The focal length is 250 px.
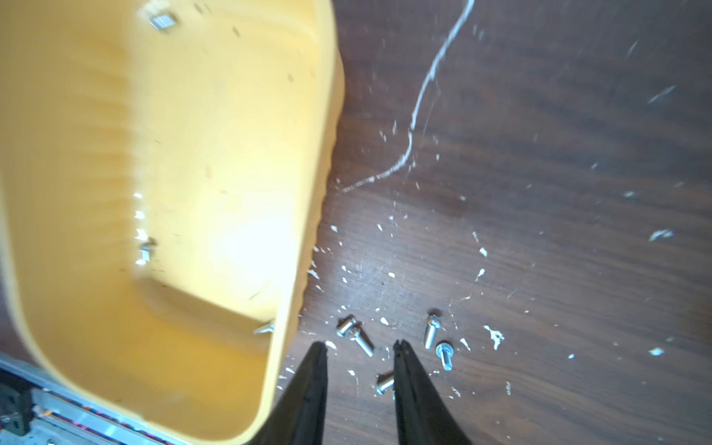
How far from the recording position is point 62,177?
0.146m

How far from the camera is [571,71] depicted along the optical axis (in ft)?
0.432

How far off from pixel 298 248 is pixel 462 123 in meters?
0.115

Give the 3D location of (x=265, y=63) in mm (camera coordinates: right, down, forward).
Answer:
(-56, -89, 154)

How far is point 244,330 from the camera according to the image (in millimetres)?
201

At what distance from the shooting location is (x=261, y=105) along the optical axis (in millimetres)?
159

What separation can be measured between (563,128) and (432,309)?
0.127 m

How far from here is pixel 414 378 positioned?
0.076 meters

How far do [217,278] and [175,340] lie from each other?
5.6 centimetres

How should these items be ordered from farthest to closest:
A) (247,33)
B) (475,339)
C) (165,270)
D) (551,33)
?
(165,270) → (475,339) → (247,33) → (551,33)

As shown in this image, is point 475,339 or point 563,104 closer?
point 563,104

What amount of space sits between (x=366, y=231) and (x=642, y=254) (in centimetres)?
16.2

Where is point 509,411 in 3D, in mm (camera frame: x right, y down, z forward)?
(113, 132, 183)

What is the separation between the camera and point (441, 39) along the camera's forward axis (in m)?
0.138

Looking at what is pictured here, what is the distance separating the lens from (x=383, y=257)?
0.171 m

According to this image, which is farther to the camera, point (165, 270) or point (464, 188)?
point (165, 270)

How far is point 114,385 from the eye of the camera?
15.8cm

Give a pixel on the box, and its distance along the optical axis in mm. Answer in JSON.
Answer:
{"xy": [231, 135], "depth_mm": 167}
